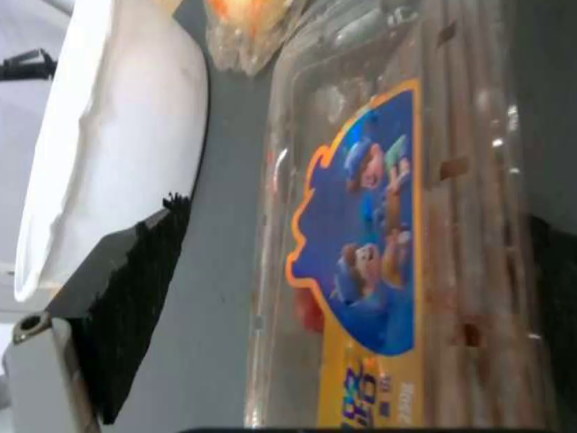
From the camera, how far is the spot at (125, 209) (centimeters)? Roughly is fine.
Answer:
24 centimeters
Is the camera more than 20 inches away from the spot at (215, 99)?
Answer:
nope
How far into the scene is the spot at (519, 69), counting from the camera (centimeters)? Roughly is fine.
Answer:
11 centimeters
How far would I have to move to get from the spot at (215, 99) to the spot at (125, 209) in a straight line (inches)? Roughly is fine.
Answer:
4 inches
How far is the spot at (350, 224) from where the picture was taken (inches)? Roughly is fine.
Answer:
4 inches
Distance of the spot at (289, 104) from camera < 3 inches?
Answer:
nope
